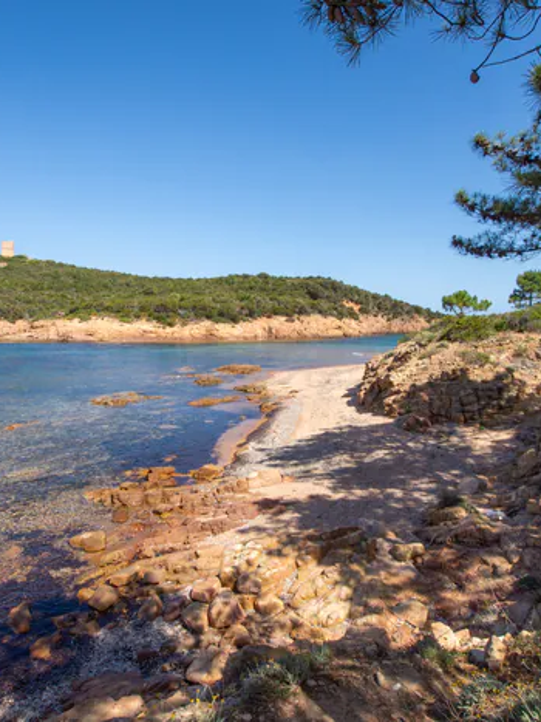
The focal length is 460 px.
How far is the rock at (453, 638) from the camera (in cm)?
416.0
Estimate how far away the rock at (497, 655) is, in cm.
364.5
